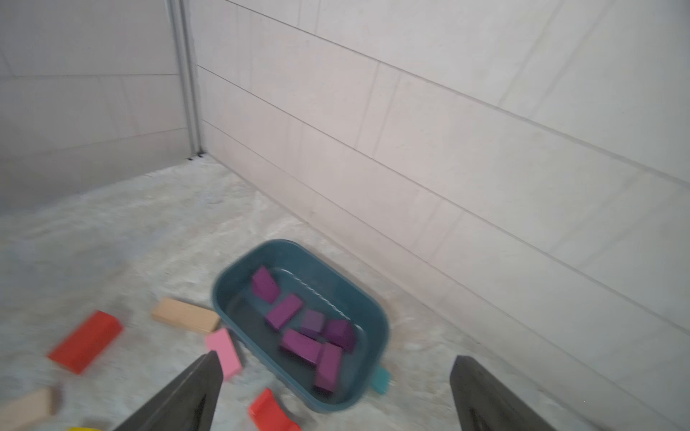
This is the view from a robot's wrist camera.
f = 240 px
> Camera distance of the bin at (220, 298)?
It's roughly 36.6 centimeters from the lens.
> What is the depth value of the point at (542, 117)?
Close to 29.3 centimeters.
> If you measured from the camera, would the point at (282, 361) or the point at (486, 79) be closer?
Pretty sure it's the point at (486, 79).
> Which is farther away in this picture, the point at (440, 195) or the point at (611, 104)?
The point at (440, 195).
